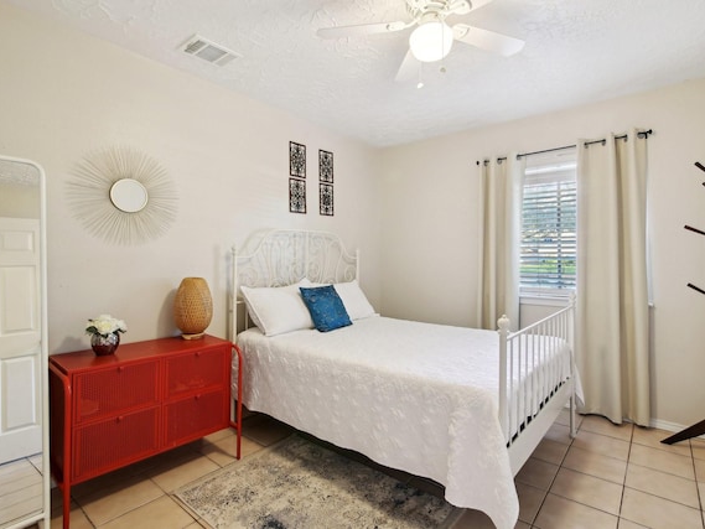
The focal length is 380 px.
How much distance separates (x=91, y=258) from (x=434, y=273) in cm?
289

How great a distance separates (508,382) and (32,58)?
9.53ft

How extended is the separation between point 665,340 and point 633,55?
1.98 meters

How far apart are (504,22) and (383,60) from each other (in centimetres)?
73

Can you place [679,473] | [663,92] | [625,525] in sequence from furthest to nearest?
1. [663,92]
2. [679,473]
3. [625,525]

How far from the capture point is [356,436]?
2.02 metres

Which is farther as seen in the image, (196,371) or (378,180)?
(378,180)

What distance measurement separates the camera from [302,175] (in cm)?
344

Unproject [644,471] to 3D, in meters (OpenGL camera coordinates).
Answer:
(1.74, -1.23, -2.16)

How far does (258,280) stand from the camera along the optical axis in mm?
3117

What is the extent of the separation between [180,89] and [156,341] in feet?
5.56

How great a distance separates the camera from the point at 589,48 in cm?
219

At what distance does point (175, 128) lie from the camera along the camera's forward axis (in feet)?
8.56

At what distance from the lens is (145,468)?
91.4 inches

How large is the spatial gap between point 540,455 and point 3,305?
301 cm

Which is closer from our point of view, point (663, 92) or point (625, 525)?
point (625, 525)

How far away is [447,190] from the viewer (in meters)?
3.79

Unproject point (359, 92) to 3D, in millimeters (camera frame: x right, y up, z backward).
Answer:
(60, 1301, -2840)

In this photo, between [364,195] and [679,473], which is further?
[364,195]

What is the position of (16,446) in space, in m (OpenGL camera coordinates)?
(-1.47, -0.80, -1.71)

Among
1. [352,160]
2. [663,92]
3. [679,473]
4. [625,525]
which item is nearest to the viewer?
[625,525]

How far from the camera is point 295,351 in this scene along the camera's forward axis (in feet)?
7.81

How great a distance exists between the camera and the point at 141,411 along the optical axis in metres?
2.05
